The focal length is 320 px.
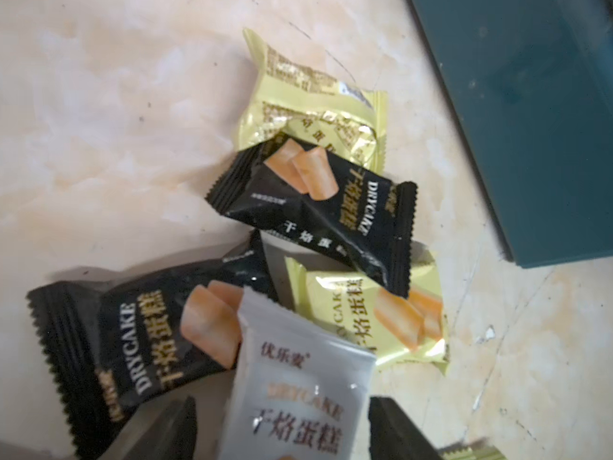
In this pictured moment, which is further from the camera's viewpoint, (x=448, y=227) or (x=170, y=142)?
(x=448, y=227)

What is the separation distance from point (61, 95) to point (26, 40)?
0.088ft

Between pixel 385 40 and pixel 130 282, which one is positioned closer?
pixel 130 282

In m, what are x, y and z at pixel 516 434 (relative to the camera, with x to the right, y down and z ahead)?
(0.104, 0.096, 0.167)

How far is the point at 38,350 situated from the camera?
10.3cm

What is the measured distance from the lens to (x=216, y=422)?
0.118 metres

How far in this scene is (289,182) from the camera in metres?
0.126

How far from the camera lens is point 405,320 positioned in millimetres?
138

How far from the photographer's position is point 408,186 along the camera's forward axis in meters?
0.156

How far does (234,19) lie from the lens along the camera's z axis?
0.540ft

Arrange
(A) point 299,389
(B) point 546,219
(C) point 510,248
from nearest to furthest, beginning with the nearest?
(A) point 299,389 → (B) point 546,219 → (C) point 510,248

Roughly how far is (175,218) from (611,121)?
17.9 cm

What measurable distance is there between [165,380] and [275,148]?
0.093 metres

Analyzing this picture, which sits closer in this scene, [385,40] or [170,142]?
[170,142]

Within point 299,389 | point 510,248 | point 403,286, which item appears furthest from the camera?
point 510,248

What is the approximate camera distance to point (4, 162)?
0.368 ft

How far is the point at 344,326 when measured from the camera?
0.131 metres

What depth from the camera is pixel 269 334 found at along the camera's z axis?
0.102m

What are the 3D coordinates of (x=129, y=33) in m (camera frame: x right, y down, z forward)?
(-0.082, -0.085, 0.142)

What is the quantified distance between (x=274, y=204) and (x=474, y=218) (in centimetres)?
12.8

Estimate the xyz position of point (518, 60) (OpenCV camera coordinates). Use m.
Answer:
(0.099, -0.075, 0.161)

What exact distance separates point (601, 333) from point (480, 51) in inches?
6.76

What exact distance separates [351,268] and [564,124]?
0.110 m
